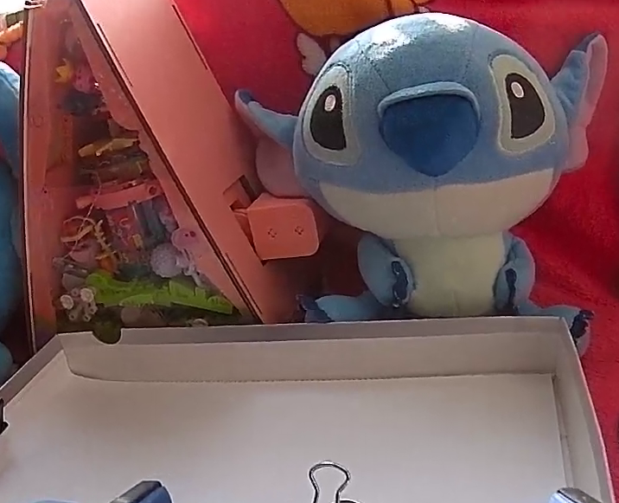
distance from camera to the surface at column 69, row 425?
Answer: Approx. 33.3 cm.
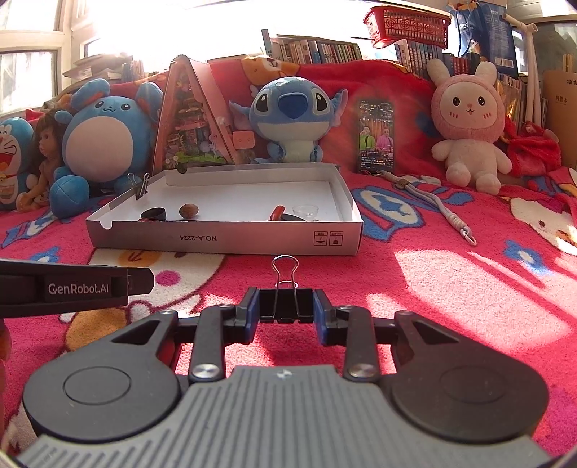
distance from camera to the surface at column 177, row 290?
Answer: Approx. 20.0 cm.
